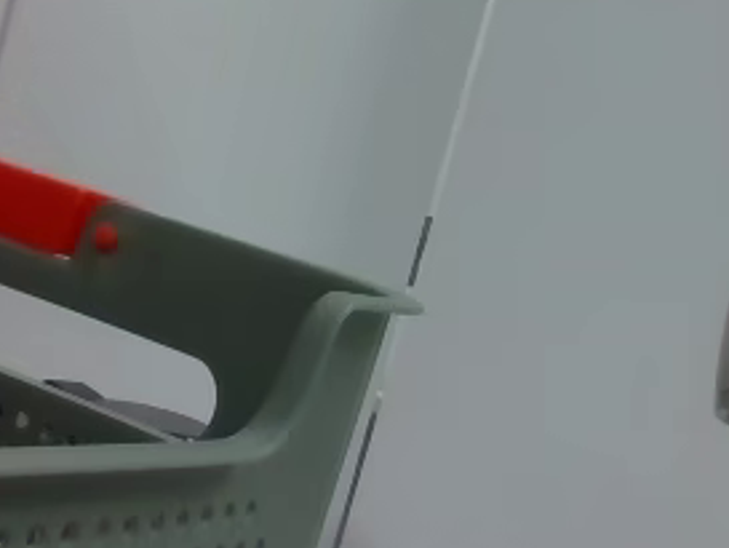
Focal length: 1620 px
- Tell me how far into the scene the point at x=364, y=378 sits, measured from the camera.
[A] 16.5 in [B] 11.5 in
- [A] 16.5 in
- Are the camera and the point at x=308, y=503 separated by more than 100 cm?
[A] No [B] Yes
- [A] No
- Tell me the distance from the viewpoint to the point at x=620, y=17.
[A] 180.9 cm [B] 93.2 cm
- [B] 93.2 cm
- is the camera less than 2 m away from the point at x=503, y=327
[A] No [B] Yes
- [B] Yes
